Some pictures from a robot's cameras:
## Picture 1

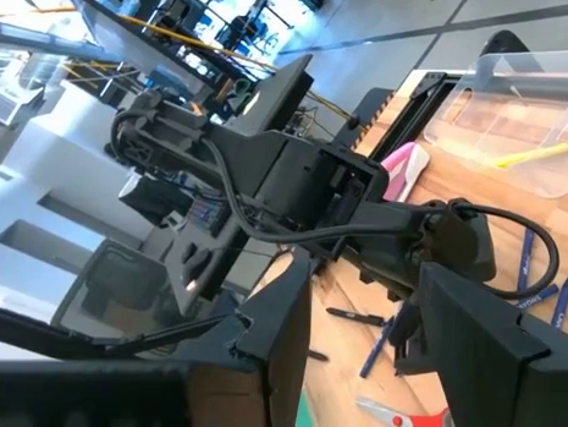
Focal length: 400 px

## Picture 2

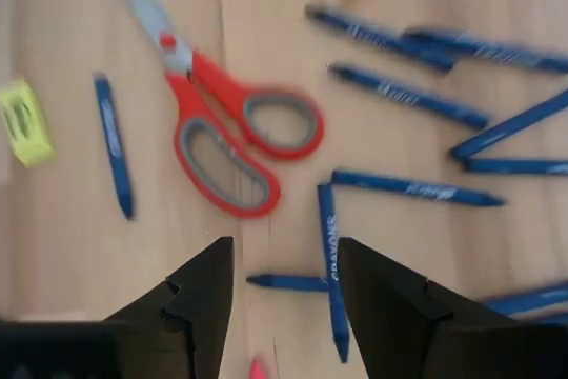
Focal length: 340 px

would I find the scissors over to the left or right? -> left
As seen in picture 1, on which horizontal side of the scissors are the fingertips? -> left
